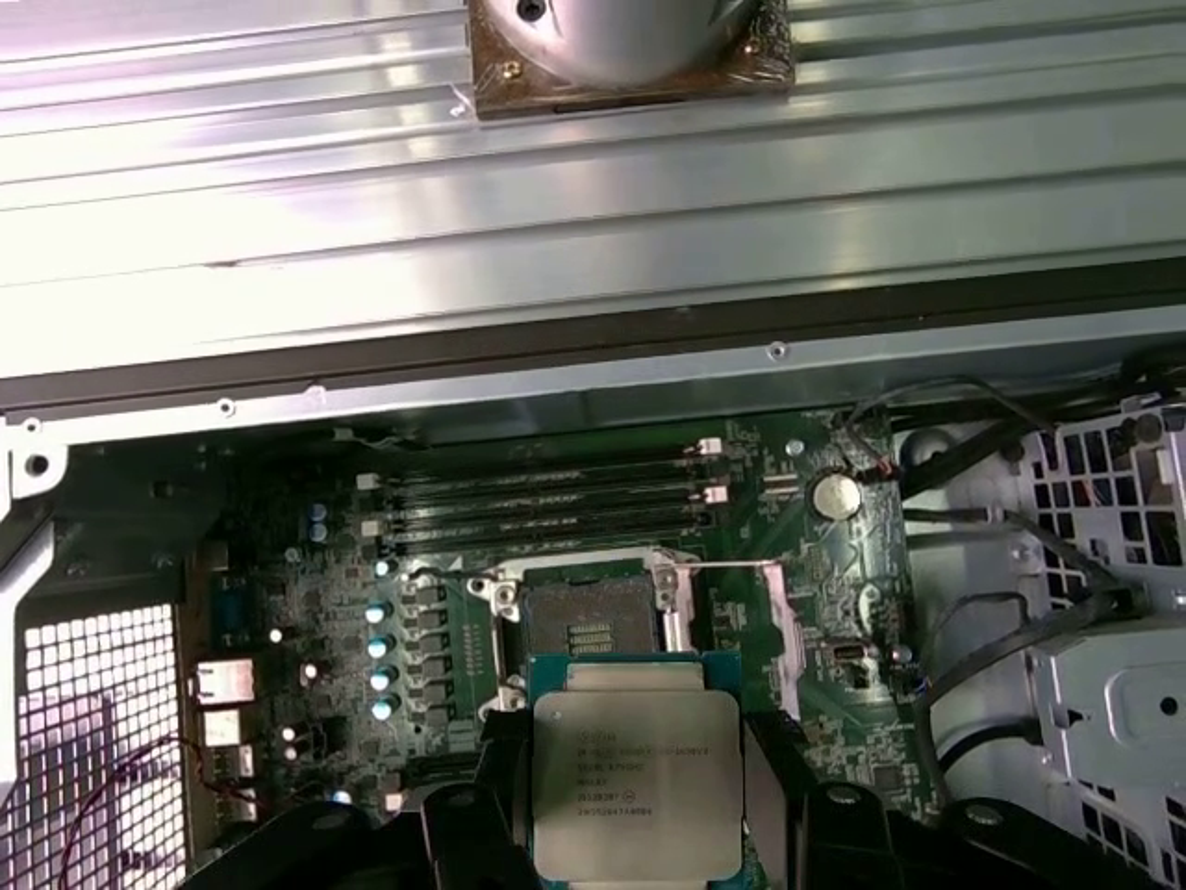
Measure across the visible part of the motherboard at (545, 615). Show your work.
Physical size ≈ 30.4 cm
Endpoints: (214, 615), (912, 615)
Size in pixels = 912 − 214 = 698 px
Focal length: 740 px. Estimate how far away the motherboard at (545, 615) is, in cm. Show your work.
Depth = focal length × physical size / size in pixels = 740 × 30.4 / 698 = 32.2 cm
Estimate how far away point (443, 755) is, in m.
0.317
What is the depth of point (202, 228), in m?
0.367
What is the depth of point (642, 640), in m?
0.318
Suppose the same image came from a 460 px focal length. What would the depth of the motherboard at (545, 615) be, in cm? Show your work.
Depth = focal length × physical size / size in pixels = 460 × 30.4 / 698 = 20.0 cm
